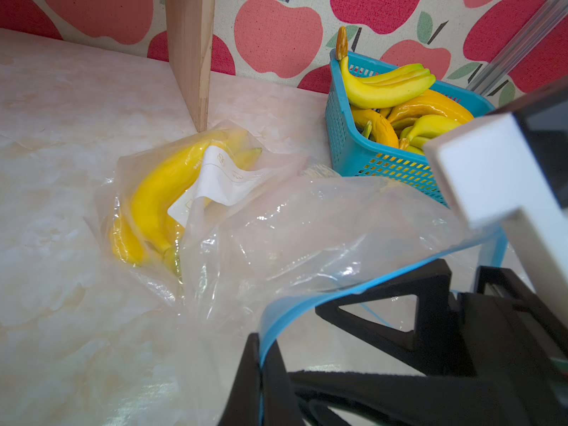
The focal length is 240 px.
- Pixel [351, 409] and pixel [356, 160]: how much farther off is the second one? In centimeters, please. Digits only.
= 25.7
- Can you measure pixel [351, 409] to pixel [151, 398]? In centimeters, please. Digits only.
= 19.1
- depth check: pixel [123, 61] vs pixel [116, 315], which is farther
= pixel [123, 61]
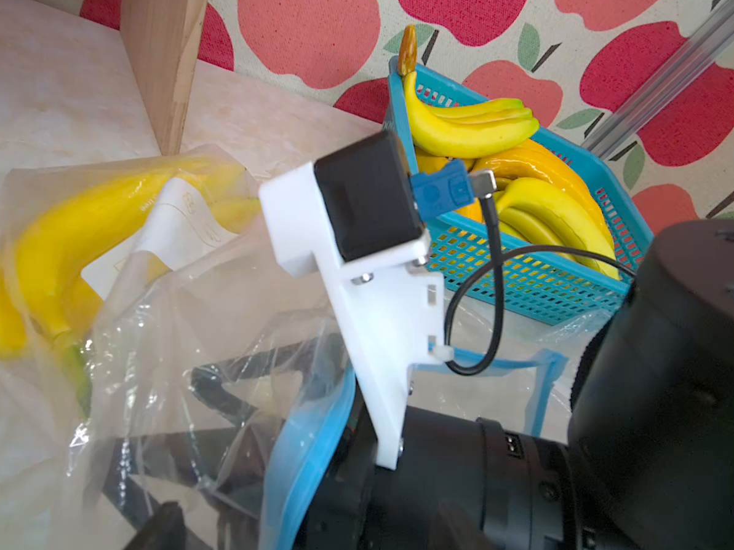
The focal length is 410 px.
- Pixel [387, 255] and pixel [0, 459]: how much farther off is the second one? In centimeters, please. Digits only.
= 7.3
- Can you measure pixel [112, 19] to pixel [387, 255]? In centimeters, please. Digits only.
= 54.4
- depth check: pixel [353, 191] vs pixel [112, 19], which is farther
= pixel [112, 19]
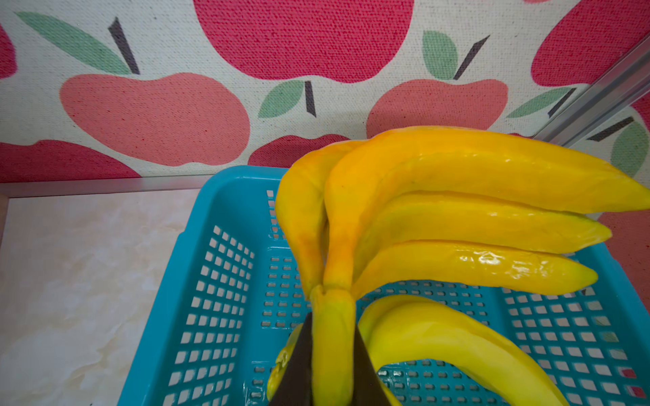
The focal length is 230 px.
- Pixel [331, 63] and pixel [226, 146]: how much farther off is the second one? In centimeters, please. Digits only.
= 7.3
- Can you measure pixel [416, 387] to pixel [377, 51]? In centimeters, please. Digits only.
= 31.9
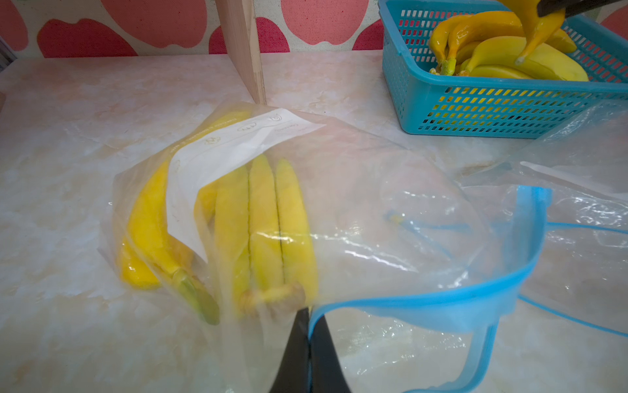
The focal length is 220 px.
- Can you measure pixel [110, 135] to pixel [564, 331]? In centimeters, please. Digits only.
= 59.0
